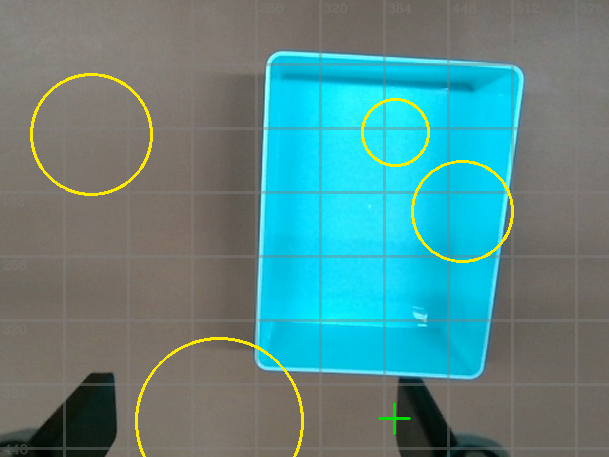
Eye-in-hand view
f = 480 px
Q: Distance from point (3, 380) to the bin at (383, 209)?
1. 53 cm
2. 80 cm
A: 1.
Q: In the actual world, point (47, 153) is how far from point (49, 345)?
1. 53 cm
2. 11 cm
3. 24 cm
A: 3.
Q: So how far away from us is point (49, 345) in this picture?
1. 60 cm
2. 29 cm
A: 1.
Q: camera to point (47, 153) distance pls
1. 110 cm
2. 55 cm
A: 2.
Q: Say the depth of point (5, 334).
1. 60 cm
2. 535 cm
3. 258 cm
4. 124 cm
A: 1.
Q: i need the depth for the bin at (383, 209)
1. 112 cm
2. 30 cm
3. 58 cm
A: 3.
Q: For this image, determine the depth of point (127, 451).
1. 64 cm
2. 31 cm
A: 1.
